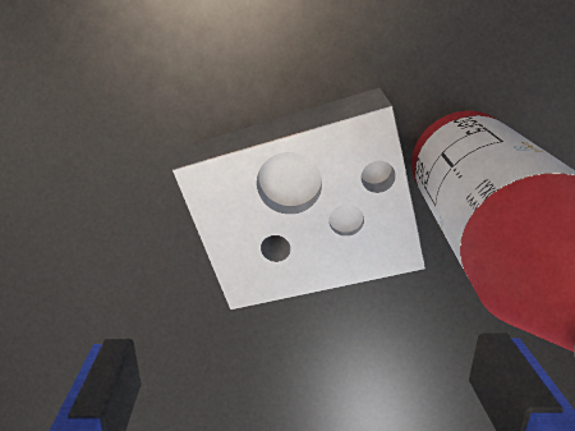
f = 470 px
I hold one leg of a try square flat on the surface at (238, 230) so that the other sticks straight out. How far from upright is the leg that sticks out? 0°
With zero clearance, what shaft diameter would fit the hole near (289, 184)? 1.5in
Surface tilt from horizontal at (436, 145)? 90°
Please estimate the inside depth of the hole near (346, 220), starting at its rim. 0.2in
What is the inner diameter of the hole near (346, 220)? 0.8in
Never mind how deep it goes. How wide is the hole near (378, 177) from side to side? 0.7in
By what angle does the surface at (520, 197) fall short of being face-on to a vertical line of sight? 90°
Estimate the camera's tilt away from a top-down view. 24°
